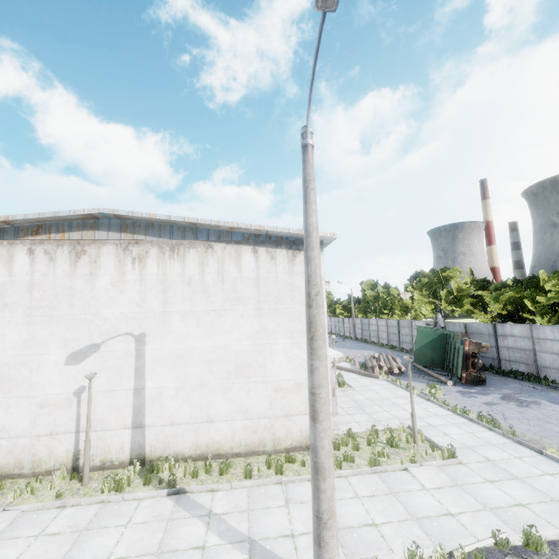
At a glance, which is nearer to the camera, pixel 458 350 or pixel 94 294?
pixel 94 294

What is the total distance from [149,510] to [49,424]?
492 centimetres

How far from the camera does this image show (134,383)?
9914 millimetres

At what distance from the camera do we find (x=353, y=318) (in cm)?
4822

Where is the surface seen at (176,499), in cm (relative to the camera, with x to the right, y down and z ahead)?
(-289, 618, 787)

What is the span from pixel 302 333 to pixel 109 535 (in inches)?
300

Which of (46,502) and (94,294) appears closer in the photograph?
(46,502)

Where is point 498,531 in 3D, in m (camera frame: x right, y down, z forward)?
(4.67, 5.37, 5.96)

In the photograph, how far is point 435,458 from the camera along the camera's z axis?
952 centimetres

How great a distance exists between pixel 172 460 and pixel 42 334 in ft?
20.5

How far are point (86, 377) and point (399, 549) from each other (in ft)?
31.5

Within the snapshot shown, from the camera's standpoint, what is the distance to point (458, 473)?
28.3 feet

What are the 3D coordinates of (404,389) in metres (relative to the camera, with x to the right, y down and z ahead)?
(7.96, 7.02, 17.75)

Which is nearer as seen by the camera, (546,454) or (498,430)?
(546,454)

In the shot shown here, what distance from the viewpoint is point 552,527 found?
6.45m

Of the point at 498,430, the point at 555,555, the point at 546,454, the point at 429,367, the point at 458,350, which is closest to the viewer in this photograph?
the point at 555,555

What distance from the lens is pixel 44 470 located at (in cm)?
926

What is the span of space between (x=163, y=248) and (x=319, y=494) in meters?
9.11

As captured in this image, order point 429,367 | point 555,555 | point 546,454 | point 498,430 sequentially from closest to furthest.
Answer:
point 555,555
point 546,454
point 498,430
point 429,367

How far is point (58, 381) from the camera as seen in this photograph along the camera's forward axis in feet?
31.6

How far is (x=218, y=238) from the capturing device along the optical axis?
35.8 feet

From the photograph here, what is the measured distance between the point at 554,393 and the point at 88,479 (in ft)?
75.4

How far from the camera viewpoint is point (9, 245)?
32.7ft
